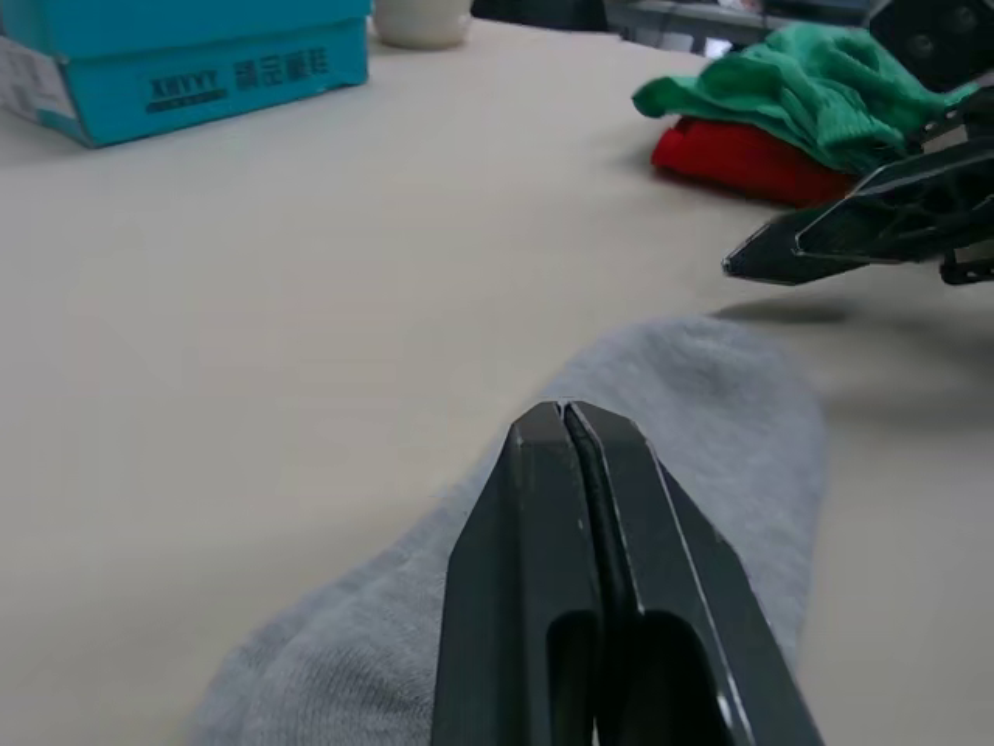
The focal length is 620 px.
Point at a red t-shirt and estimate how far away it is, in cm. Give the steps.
Location: (744, 154)
Edges: (744, 193), (759, 130)
Size in the image = √((759 - 744)² + (193 - 130)²) = 65 px
Actual size ≈ 3.3 cm
Distance = focal length × actual size / size in the image = 620 × 3.3 / 65 = 31.5 cm
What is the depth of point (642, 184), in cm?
34.4
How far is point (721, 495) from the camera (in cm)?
14.2
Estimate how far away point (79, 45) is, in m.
0.306
